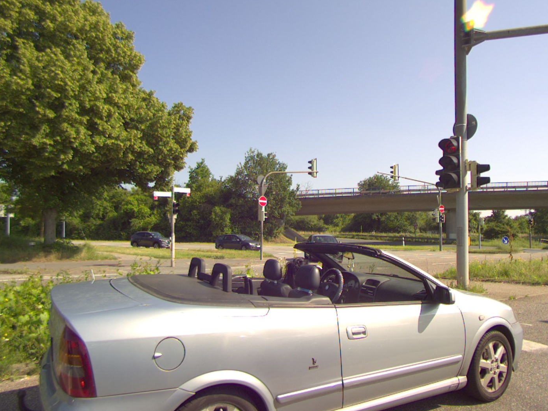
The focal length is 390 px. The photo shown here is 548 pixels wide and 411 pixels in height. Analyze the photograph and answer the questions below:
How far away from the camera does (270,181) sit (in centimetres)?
4893

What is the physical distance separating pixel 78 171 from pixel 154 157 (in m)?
4.09

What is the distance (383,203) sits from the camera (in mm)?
56720

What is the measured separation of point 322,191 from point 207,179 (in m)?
16.6

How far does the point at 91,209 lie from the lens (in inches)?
2269

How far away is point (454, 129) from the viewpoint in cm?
902

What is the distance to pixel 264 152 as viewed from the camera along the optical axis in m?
50.5

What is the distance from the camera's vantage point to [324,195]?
2165 inches

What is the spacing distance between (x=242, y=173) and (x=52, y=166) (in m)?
31.8

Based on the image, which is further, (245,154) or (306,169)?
(245,154)

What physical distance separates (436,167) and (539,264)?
4.72 metres

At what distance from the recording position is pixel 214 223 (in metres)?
47.6

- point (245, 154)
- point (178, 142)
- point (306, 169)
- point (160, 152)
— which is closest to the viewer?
point (160, 152)

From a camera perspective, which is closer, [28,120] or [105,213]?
[28,120]

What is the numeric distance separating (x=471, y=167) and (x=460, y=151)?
1.72 feet

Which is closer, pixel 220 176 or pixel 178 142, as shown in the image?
pixel 178 142

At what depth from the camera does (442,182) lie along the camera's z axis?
346 inches

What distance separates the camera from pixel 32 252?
19224 millimetres

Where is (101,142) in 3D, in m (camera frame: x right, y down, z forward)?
(-7.94, -2.79, 17.82)

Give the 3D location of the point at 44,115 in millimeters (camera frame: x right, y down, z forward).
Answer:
(-9686, -3649, 16400)

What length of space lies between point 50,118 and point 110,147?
2604 mm

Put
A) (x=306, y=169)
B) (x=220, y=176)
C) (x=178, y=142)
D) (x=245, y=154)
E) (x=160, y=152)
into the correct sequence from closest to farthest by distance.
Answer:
1. (x=160, y=152)
2. (x=178, y=142)
3. (x=306, y=169)
4. (x=245, y=154)
5. (x=220, y=176)

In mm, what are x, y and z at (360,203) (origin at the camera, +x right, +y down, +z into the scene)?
(12903, -224, 57337)
